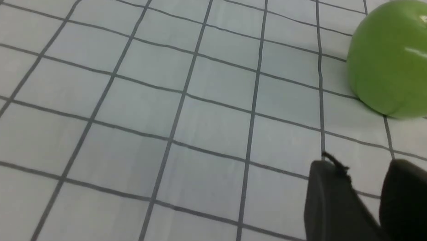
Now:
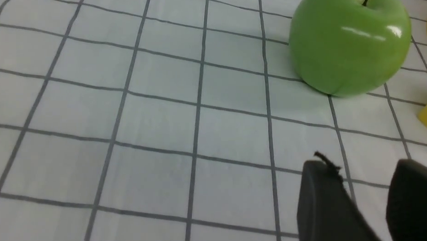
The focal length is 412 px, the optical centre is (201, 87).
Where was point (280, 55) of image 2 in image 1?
[336, 71]
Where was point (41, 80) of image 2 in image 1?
[108, 76]
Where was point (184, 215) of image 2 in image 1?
[235, 219]
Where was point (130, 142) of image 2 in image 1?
[186, 142]
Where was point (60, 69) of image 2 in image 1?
[125, 67]
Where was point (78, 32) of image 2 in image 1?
[143, 34]
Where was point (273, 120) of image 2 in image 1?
[326, 135]
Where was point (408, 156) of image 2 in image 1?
out of view
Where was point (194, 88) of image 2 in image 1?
[249, 96]
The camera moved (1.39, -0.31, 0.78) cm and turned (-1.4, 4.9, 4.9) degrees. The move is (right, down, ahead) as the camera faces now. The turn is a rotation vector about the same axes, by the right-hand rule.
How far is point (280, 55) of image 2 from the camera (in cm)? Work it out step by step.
Match in image 1: (336, 71)
Lens distortion: small
Without the rotation = (336, 71) rotated by (1.4, -4.9, -4.9) degrees = (296, 52)
Shift in x = 296 - 280 = 16 px
Pixels from centre = 296 - 201 = 95 px
Depth = (focal length * move right - pixels from centre * move ahead) / shift = (412 * 1.39 - 95 * 0.78) / 16 = (572.68 - 74.1) / 16 = 498.58 / 16 = 31.2 cm
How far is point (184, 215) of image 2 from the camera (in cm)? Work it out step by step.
Match in image 1: (235, 219)
Lens distortion: small
Without the rotation = (235, 219) rotated by (1.4, -4.9, -4.9) degrees = (210, 206)
Shift in x = 210 - 184 = 26 px
Pixels from centre = 210 - 201 = 9 px
Depth = (focal length * move right - pixels from centre * move ahead) / shift = (412 * 1.39 - 9 * 0.78) / 26 = (572.68 - 7.02) / 26 = 565.66 / 26 = 21.8 cm
